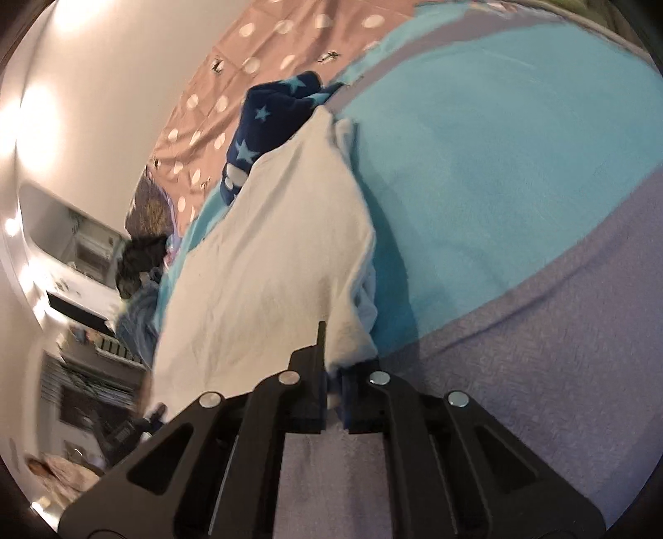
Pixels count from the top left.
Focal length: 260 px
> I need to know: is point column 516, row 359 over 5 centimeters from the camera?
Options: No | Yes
Yes
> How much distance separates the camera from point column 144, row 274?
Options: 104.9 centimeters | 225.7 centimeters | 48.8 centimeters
104.9 centimeters
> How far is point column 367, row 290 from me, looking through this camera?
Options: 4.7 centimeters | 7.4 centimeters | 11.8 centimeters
11.8 centimeters
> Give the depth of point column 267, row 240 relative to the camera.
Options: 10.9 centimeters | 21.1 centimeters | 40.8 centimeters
21.1 centimeters
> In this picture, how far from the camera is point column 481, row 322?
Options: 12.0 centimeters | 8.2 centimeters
8.2 centimeters
